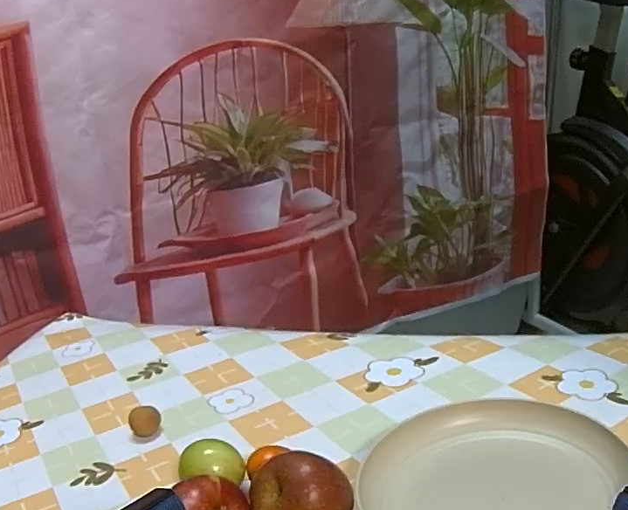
deeper object, the spot at pixel (199, 126) vs the spot at pixel (603, 42) - The spot at pixel (603, 42)
deeper object, the spot at pixel (203, 162) vs the spot at pixel (305, 393) - The spot at pixel (203, 162)
deeper object, the spot at pixel (564, 295) vs the spot at pixel (332, 109) - The spot at pixel (564, 295)
camera range to the spot at pixel (100, 211) - 101.2 cm
Euclidean distance the spot at pixel (305, 393) to the spot at pixel (203, 162) - 59.2 cm
the spot at pixel (100, 211) / the spot at pixel (199, 126) distance - 21.1 cm
